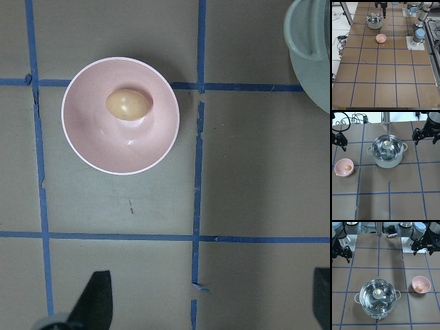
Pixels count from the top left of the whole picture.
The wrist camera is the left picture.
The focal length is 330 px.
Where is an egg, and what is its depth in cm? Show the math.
Pixel: (126, 104)
Endpoints: (106, 102), (149, 107)
Span in the image = sqrt((149 - 106)^2 + (107 - 102)^2) = 43 px
Actual span ≈ 6.1 cm
Distance from the camera = focal length * actual span / span in the image = 330 * 6.1 / 43 = 46.8 cm
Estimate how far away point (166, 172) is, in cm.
50.5
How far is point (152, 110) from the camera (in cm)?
47.5
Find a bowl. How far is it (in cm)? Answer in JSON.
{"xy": [93, 140], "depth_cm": 46.7}
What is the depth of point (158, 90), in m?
0.450
